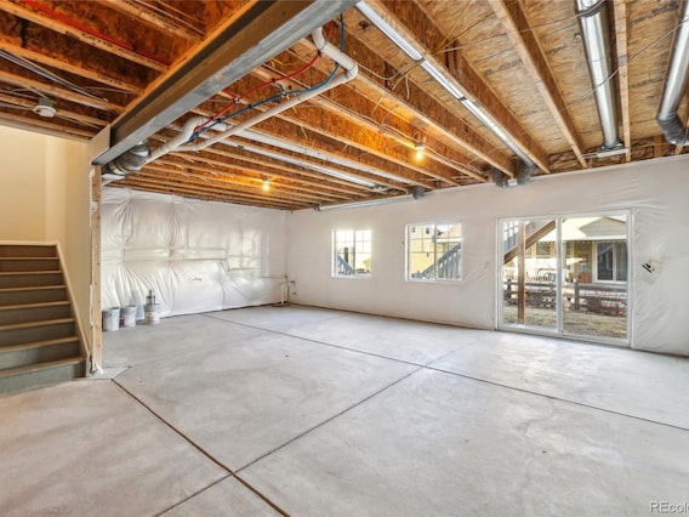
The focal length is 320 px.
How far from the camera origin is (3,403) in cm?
266

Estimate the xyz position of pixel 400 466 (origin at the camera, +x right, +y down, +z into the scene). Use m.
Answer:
(0.33, 1.24, 1.91)

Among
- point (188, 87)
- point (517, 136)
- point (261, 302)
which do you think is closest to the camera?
point (188, 87)

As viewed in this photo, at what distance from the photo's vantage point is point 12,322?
3415 millimetres

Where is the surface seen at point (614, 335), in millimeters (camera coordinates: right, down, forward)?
(4167, 1190, 5009)

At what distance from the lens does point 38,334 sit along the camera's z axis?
339cm

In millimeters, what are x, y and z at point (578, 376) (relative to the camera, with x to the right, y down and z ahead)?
(2375, 1204, 3295)

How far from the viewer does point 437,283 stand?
19.3 ft

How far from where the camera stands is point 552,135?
391cm

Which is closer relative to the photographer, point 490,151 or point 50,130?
point 50,130

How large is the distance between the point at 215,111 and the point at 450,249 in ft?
14.9

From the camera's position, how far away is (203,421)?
2.40 metres

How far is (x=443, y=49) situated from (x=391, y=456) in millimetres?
2596

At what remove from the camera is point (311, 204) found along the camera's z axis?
25.0 ft

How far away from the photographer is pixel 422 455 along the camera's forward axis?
6.61 feet

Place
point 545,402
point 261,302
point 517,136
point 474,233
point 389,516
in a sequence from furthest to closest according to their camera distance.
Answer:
point 261,302 > point 474,233 > point 517,136 > point 545,402 > point 389,516

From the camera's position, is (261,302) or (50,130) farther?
(261,302)

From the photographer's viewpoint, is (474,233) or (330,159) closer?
(330,159)

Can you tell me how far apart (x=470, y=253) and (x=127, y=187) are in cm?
620

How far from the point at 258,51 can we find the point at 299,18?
1.07 feet

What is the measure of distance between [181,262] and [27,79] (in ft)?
15.6

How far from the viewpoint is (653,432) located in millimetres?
2295

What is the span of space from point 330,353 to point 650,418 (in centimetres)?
297
